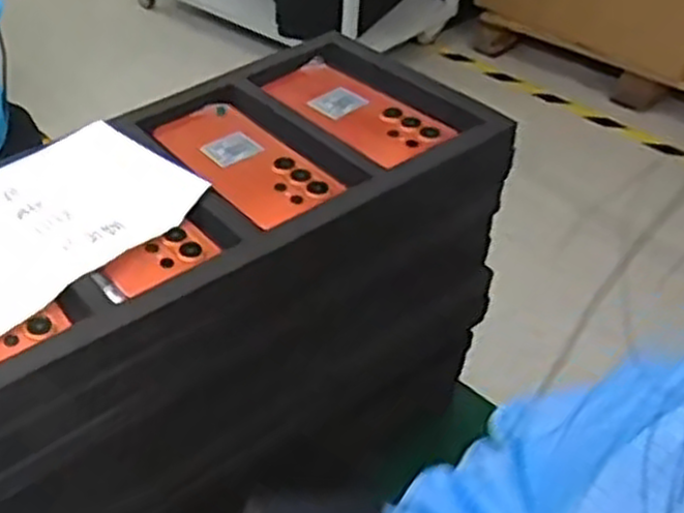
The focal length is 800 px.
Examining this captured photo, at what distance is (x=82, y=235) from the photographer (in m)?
0.534

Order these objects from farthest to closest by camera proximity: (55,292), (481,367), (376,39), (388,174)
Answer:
1. (376,39)
2. (481,367)
3. (388,174)
4. (55,292)

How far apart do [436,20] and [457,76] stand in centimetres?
21.2

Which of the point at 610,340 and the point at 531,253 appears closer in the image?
the point at 610,340

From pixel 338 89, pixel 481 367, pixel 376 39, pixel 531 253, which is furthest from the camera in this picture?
pixel 376 39

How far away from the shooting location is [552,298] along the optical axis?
180.0 cm

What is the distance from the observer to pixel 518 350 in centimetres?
171.1

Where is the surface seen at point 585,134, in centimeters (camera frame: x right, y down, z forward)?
(66.0, -34.8, 245.7)

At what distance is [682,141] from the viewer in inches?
95.91

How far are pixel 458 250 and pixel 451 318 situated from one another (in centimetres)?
8.4

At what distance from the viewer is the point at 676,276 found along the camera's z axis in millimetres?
1963

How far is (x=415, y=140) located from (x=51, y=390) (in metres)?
0.346

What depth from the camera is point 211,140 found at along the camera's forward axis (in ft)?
2.144

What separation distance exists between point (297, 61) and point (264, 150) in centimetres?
13.7

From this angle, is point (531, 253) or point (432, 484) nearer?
point (432, 484)

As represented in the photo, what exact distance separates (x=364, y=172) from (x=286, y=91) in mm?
137

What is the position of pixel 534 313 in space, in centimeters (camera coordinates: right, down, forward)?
(37.3, 11.4, 175.6)

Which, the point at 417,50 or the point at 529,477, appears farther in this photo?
the point at 417,50

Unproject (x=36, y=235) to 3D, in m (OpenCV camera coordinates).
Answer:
(-0.214, -0.015, 0.532)

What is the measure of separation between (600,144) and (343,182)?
6.422 ft

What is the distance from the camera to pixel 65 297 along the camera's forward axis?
496 millimetres

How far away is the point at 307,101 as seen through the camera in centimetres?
69.5

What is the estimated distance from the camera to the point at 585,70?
2.691m
